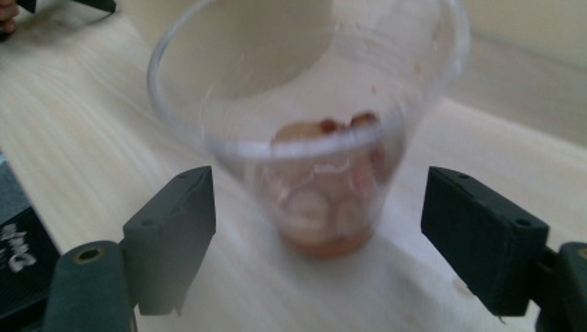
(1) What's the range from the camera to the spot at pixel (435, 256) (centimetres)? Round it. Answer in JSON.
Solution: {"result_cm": 13}
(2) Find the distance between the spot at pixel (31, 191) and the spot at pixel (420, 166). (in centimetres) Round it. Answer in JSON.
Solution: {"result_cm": 24}
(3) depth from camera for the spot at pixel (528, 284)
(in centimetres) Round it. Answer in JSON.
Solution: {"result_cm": 7}
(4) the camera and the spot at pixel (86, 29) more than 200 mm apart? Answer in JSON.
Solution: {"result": true}
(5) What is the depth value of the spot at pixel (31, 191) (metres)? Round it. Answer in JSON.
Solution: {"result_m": 0.19}
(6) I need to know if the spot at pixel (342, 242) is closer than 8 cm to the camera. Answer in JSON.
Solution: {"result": false}
